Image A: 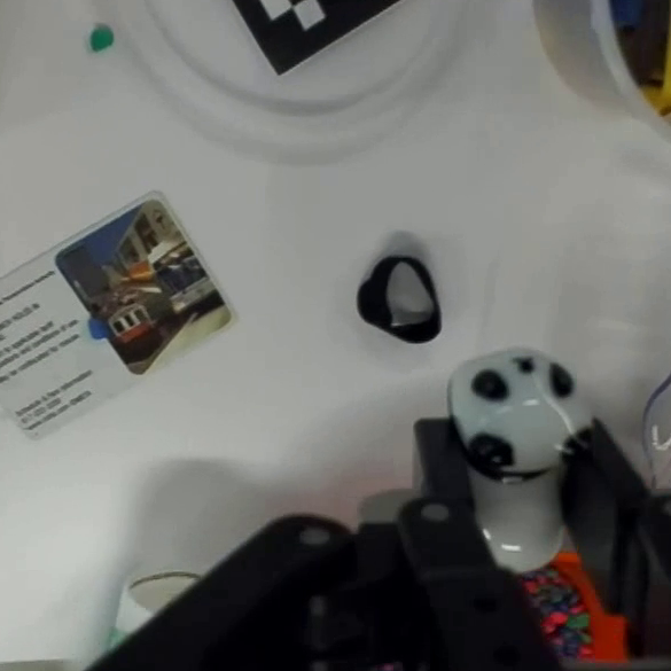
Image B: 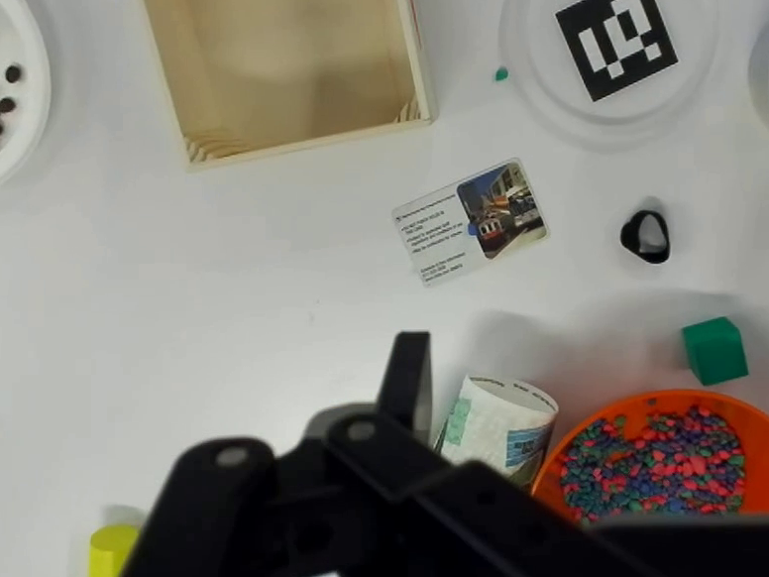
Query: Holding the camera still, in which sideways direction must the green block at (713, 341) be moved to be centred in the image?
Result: left
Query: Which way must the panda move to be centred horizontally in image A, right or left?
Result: left
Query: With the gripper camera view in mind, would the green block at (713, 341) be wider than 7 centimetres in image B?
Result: No.
